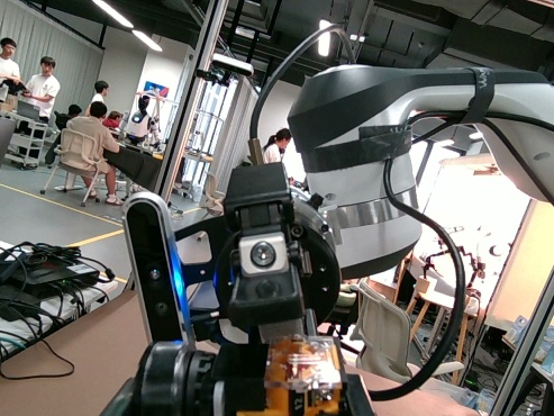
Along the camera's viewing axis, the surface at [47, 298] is 1127mm out.
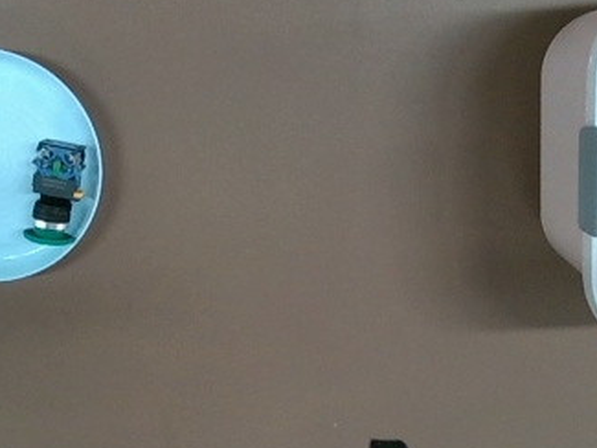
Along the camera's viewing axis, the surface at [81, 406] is 596mm out.
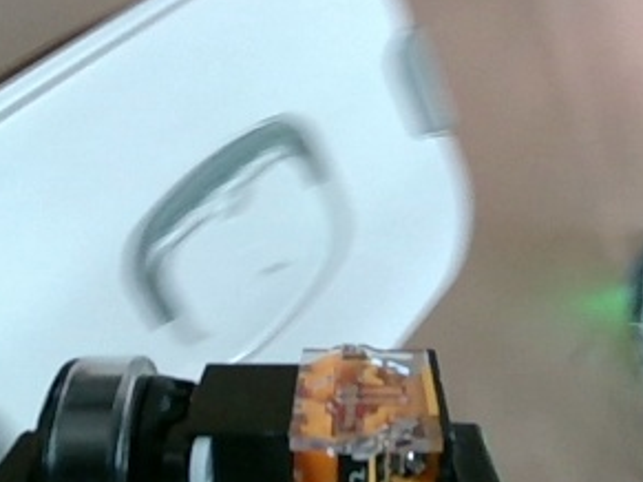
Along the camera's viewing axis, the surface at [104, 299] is 362mm out.
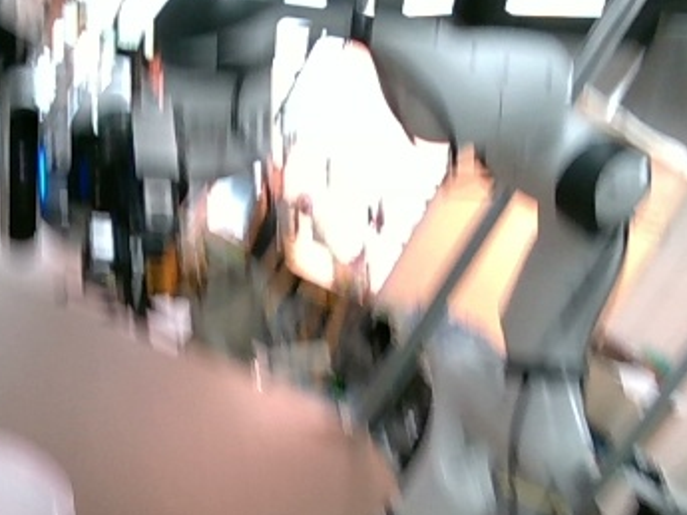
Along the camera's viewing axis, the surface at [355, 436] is 1721mm out.
